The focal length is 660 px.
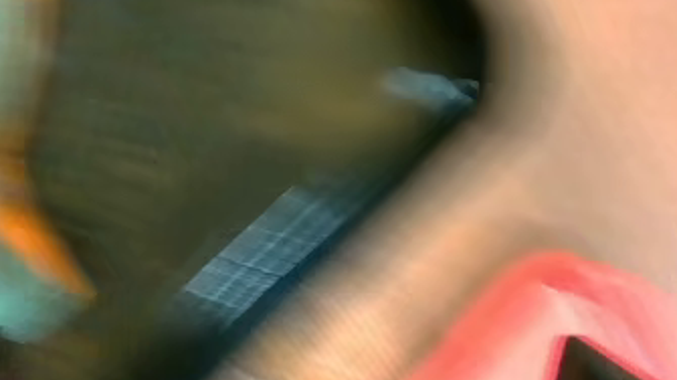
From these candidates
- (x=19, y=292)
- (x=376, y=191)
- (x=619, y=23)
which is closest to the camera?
(x=19, y=292)

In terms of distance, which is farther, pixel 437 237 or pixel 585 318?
pixel 585 318

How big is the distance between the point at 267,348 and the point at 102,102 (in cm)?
9.8

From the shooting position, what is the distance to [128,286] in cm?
19.6

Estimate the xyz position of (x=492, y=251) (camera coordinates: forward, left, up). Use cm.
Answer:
(26.7, -6.0, -2.4)

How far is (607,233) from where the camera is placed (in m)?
0.298

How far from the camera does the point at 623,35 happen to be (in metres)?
0.291

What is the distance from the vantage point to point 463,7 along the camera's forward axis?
24.6 centimetres

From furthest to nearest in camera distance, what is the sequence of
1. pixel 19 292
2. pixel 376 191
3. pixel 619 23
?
pixel 619 23 → pixel 376 191 → pixel 19 292

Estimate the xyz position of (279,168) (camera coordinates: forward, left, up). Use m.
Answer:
(0.215, 0.020, 0.007)

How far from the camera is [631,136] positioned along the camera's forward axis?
0.983 feet

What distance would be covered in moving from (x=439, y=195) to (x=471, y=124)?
3.0 cm

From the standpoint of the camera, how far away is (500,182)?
266 millimetres

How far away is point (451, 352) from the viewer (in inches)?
10.33

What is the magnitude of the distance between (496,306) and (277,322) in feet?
0.314

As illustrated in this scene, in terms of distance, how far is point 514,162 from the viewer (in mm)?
268

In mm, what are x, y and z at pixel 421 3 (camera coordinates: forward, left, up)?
(235, -29, 67)

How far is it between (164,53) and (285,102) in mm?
43

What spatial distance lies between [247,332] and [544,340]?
133 millimetres

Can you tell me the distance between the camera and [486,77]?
0.257m

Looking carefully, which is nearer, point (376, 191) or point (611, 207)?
point (376, 191)

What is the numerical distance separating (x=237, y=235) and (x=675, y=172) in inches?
8.55

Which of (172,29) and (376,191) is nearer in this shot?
(172,29)
